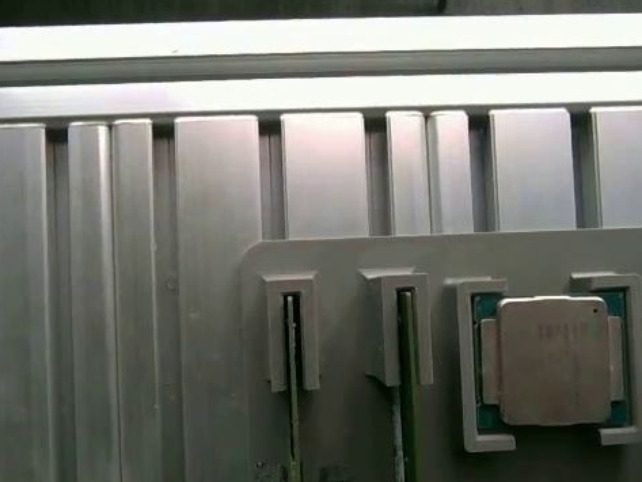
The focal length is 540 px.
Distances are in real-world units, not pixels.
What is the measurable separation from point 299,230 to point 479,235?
6.6 cm

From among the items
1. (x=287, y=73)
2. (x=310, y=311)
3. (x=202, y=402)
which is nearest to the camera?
(x=310, y=311)

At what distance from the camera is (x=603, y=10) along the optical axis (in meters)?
1.18

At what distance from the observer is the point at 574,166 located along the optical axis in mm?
217

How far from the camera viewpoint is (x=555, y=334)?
183 millimetres

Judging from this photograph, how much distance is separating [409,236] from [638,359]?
88 mm

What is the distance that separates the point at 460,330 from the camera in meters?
0.18

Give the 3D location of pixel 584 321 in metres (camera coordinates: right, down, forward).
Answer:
(0.088, 0.027, 0.185)

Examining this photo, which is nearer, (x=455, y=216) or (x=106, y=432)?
(x=106, y=432)

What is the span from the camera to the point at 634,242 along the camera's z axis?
20.7 centimetres

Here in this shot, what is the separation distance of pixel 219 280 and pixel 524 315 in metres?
0.11

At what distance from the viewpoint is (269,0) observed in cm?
109.5

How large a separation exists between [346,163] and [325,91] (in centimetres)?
2.9

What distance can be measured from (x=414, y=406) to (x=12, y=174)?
0.539 ft

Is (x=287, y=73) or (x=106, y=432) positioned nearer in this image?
(x=106, y=432)

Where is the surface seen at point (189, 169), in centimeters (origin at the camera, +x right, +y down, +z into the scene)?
(-4.9, -2.7, 19.9)

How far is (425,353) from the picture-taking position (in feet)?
0.56

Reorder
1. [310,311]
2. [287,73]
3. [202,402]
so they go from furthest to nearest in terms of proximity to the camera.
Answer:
1. [287,73]
2. [202,402]
3. [310,311]

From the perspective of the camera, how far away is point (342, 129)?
0.678 feet

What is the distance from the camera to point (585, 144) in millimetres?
219

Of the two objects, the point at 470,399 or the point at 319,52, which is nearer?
the point at 470,399

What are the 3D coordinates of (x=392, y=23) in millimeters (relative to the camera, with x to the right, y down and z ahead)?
(27, -83, 214)

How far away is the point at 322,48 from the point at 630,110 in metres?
0.12
